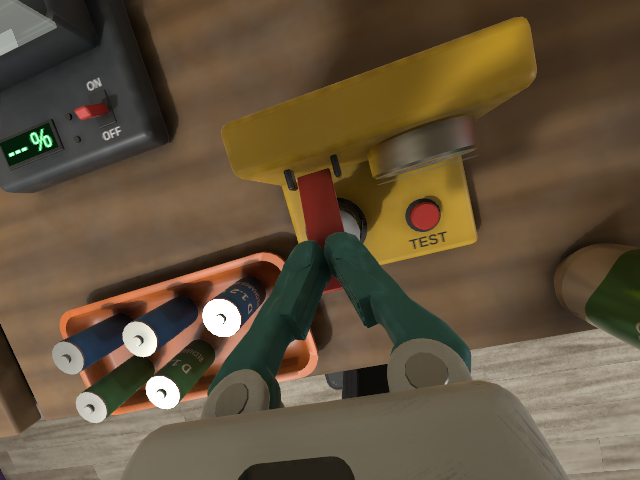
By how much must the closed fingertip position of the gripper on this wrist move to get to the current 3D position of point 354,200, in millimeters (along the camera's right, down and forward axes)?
(26, -40, 91)

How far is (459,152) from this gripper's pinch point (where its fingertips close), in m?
0.09

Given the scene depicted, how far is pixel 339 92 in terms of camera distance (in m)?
0.12

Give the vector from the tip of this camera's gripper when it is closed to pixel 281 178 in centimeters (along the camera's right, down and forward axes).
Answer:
(-3.0, -4.8, 4.8)

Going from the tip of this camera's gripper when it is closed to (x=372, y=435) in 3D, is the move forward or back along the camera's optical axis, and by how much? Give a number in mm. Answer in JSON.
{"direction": "back", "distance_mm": 84}

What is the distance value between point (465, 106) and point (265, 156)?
9.8 centimetres

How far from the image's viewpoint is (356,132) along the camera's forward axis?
12.1cm

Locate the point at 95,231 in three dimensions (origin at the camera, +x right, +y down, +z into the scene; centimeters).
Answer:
(-24.6, -0.9, 27.5)

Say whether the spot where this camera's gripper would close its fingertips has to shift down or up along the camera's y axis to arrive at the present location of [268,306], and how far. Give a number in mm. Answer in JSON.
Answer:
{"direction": "down", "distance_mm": 18}

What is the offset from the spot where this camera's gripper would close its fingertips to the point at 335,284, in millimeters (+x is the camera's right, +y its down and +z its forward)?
(4, 15, 2)

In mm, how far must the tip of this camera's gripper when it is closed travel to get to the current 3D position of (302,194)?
41

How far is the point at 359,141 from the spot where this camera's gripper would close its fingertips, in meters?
0.06

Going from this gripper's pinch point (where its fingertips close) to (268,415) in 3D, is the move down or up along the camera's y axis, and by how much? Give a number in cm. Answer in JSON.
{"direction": "down", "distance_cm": 2.6}

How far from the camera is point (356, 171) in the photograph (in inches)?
8.27

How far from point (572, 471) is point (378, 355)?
5.769 feet

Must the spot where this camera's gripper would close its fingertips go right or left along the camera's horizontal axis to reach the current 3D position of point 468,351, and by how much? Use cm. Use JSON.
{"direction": "right", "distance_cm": 3.3}

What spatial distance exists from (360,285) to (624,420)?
73.24 inches

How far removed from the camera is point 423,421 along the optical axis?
38 mm

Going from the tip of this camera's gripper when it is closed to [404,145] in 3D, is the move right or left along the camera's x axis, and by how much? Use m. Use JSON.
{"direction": "right", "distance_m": 0.040}

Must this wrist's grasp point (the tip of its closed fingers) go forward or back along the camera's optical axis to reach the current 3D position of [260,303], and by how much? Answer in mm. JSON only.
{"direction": "forward", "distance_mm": 120}
